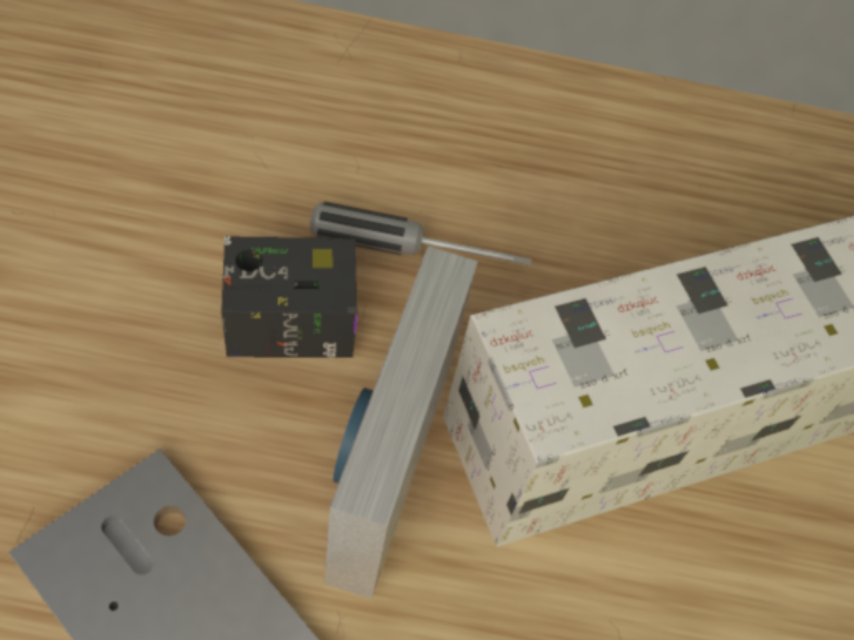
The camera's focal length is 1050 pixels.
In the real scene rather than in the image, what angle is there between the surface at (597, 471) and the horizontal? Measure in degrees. 90 deg
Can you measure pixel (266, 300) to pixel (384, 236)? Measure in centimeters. 9.1 centimeters
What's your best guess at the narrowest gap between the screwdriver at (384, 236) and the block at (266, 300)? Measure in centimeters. 2.2 centimeters
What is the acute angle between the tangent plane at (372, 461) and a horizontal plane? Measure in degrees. 0 deg
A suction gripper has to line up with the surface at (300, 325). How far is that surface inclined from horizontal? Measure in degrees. 90 deg
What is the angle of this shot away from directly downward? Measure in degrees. 32 deg
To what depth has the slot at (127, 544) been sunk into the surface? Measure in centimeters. 0.8 centimeters
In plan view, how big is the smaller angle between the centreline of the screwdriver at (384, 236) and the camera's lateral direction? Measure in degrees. 10 deg
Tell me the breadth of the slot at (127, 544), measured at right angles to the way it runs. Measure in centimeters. 1.0 centimeters
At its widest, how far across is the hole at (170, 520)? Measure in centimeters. 1.5 centimeters
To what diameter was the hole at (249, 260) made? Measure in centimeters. 1.4 centimeters
